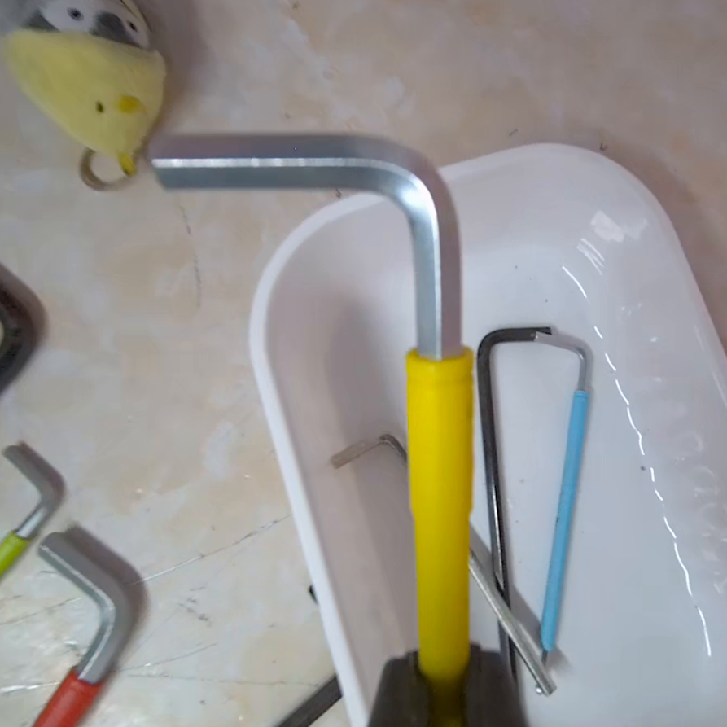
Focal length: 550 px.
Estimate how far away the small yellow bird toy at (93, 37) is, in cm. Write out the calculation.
Real size ≈ 6.5 cm
Opposite edges: (16, 83), (147, 5)
Size in pixels = √((147 − 16)² + (83 − 5)²) = 152 px
Distance from the camera = focal length × real size ÷ size in pixels = 550 × 6.5 ÷ 152 = 23.5 cm
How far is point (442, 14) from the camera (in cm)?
29.8
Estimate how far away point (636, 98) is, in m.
0.301
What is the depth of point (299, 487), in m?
0.183
